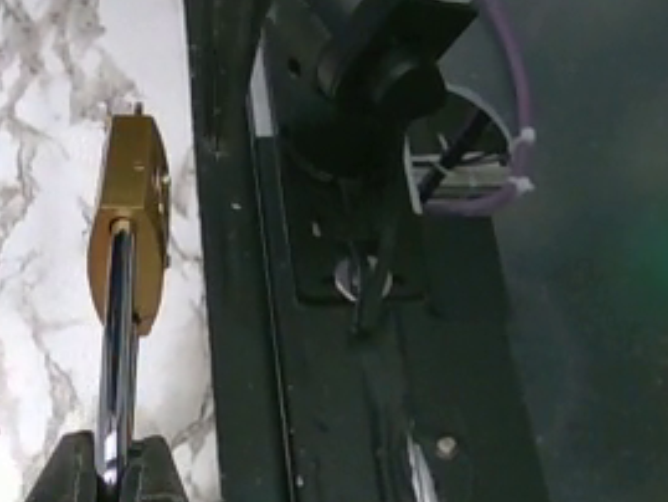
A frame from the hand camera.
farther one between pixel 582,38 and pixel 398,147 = pixel 582,38
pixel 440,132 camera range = 59.5 centimeters
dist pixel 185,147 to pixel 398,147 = 11.8 centimeters
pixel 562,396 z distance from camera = 51.9 centimeters
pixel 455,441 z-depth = 49.0 centimeters
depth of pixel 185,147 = 55.4 centimeters
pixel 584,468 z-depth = 50.0 centimeters
